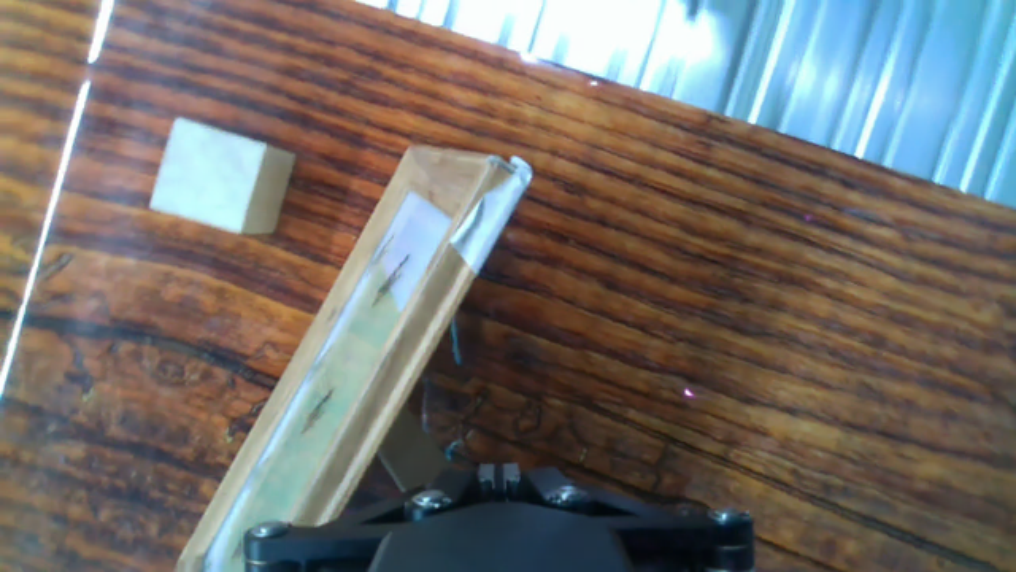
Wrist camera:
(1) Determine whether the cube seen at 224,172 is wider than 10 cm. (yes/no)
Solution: no
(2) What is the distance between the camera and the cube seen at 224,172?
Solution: approximately 44.1 cm
